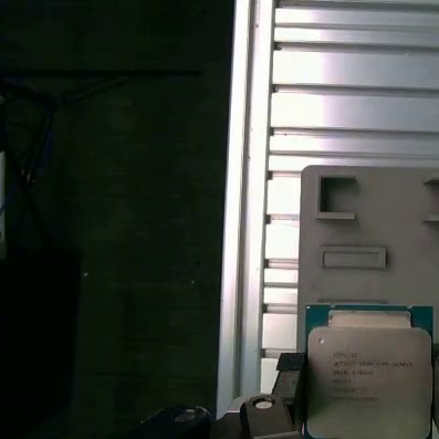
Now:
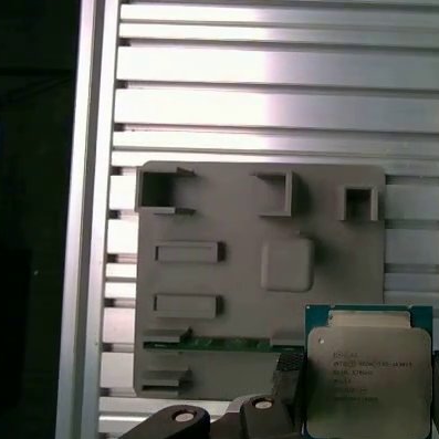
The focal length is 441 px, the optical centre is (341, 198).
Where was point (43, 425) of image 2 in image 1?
[95, 426]
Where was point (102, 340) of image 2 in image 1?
[261, 346]
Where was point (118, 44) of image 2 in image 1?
[273, 49]
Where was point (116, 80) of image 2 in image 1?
[271, 84]
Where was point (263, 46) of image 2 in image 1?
[420, 52]
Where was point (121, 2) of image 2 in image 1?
[275, 6]
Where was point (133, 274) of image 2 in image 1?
[292, 280]
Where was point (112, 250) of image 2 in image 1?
[268, 255]
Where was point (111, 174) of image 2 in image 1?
[267, 178]
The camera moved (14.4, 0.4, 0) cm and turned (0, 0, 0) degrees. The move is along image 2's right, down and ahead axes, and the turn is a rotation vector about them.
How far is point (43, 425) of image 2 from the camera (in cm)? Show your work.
Match in image 1: (95, 426)
Lens distortion: too large to triangulate
Depth by eye ≈ 121.4 cm
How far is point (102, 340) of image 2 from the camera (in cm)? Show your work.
Match in image 1: (261, 346)
Lens distortion: small
Without the rotation = (261, 346) rotated by (0, 0, 0) degrees = (261, 346)
Disparity in x = 261 - 102 = 159 px
Pixels from centre = 261 - 341 = -80 px
Depth = (focal length * move right - pixels from centre * move ahead) / disparity = (441 * 14.4 - (-80) * 0) / 159 = (6350.4 - 0) / 159 = 6350.4 / 159 = 39.9 cm
